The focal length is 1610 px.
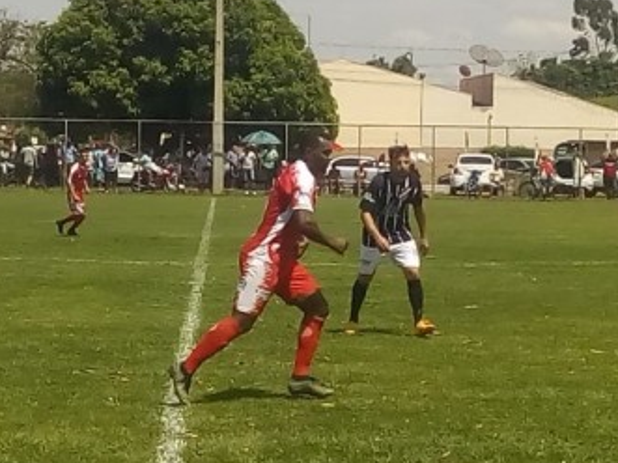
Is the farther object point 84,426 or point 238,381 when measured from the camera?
point 238,381

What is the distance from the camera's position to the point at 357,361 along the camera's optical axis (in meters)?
13.2

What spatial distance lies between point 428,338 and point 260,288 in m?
4.23

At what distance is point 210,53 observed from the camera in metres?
65.5

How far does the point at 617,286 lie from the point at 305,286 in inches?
408

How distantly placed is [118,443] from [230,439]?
68cm

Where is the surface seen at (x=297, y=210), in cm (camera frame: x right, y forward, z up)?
(-8, 1089, 14)

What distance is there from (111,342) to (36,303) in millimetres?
3405

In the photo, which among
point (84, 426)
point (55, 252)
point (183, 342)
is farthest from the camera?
point (55, 252)

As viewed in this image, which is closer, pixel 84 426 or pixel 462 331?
pixel 84 426

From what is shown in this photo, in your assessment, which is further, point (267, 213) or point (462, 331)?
point (462, 331)

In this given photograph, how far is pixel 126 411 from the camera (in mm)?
10495

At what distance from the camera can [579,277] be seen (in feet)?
72.7

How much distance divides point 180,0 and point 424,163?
17472 millimetres

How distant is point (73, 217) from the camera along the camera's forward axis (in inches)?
1126

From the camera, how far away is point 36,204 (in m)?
43.9

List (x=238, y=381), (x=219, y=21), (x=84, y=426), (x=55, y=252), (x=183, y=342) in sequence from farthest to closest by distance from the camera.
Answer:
(x=219, y=21) → (x=55, y=252) → (x=183, y=342) → (x=238, y=381) → (x=84, y=426)

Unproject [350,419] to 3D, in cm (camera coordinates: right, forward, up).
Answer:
(26, 1040, -121)

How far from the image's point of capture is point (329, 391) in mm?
11408

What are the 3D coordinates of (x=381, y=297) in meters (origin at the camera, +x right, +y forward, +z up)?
(0.84, 18.75, -0.77)

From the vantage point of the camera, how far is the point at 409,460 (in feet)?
29.9

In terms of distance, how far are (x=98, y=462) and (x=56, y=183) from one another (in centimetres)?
5090

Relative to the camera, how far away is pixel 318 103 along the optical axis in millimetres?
72181
